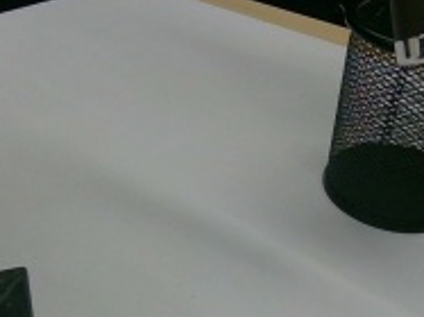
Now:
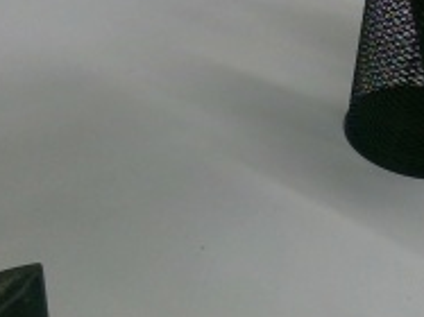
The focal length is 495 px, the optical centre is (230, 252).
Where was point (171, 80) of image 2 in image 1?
[160, 130]
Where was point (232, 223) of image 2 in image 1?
[220, 271]
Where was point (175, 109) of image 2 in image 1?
[165, 159]
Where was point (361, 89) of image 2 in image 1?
[340, 144]
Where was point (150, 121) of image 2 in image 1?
[141, 170]
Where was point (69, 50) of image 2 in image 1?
[61, 98]
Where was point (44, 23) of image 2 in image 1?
[37, 70]
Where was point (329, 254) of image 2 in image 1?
[311, 303]
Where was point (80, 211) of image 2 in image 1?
[75, 258]
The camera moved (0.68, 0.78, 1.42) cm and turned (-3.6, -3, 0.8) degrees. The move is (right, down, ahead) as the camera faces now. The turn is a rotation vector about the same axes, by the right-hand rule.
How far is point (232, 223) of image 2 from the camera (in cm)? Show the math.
Same point in image 1: (220, 271)
Lens distortion: small
Corrected for the turn = (220, 271) rotated by (3.6, 3, -0.8) degrees = (246, 240)
Shift in y = 240 - 223 = 17 px
Pixels from centre = 240 - 252 = -12 px
Depth = (focal length · move down - pixels from centre · move ahead) / shift = (495 · 0.78 - (-12) · 1.42) / 17 = (386.1 - (-17.04)) / 17 = 403.14 / 17 = 23.7 cm
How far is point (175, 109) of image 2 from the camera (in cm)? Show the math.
Same point in image 1: (165, 159)
Lens distortion: small
Corrected for the turn = (165, 159) rotated by (3.6, 3, -0.8) degrees = (189, 128)
Shift in y = 128 - 109 = 19 px
Pixels from centre = 128 - 252 = -124 px
Depth = (focal length · move down - pixels from centre · move ahead) / shift = (495 · 0.78 - (-124) · 1.42) / 19 = (386.1 - (-176.08)) / 19 = 562.18 / 19 = 29.6 cm
